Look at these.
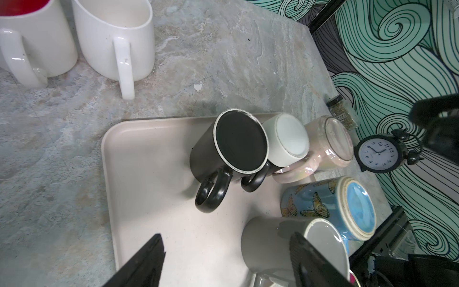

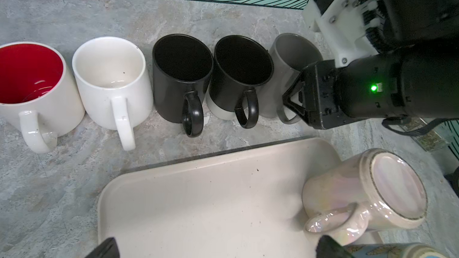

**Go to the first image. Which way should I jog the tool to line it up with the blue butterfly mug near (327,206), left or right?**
Right.

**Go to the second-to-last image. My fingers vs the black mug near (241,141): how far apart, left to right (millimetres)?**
Right by 20 millimeters.

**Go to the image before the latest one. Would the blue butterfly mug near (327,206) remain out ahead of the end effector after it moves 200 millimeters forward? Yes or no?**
No.

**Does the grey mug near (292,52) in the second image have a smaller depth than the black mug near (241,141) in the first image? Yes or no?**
No.

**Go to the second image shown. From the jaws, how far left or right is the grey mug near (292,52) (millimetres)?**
Right by 129 millimeters.

